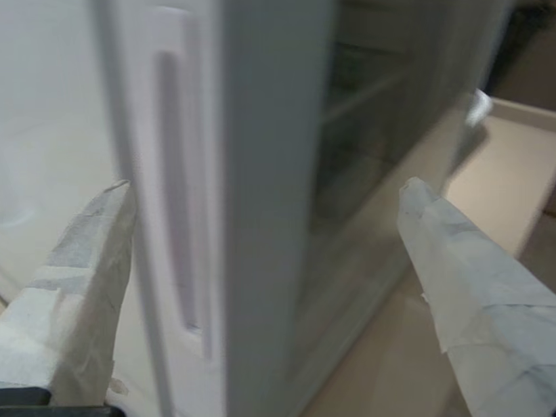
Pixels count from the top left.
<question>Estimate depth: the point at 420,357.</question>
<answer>Approx. 417 mm</answer>
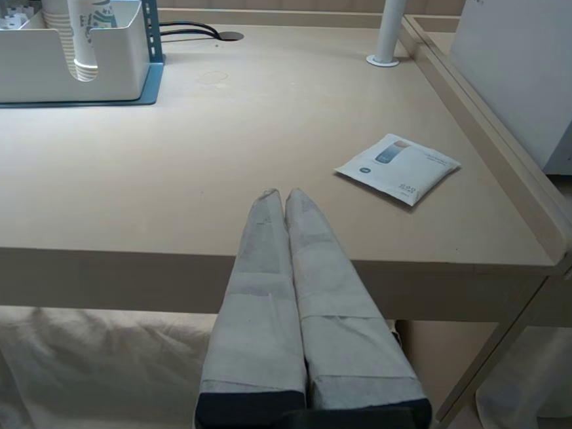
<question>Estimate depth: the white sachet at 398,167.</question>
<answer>Approx. 525 mm</answer>
